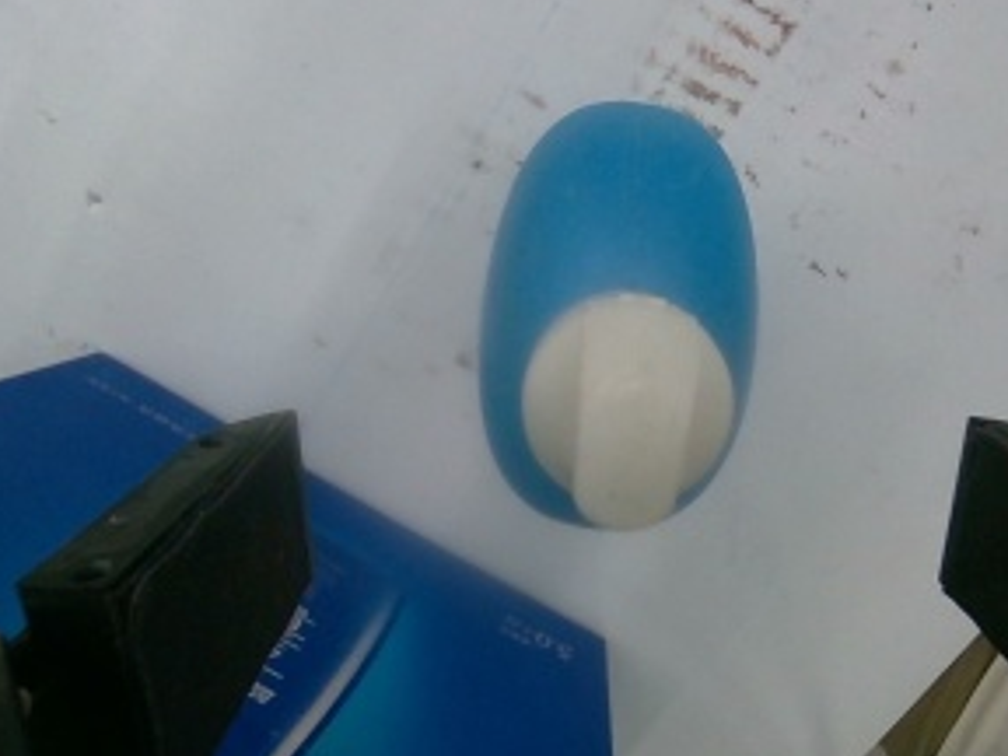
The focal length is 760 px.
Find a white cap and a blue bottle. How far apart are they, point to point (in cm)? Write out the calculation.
White cap: pixel (628, 386), depth ≈ 11.0 cm
Blue bottle: pixel (617, 302), depth ≈ 11.8 cm
Offset in the image plane ≈ 1.3 cm
Depth offset = 11.8 - 11.0 = 0.8 cm
Straight-line distance = √(offset in the image plane² + depth offset²) = √(1.3² + 0.8²) = 1.5 cm
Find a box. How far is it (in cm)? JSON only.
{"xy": [428, 712], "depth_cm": 23.3}
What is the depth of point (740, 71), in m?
0.28
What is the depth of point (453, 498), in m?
0.33
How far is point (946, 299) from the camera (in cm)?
30.5
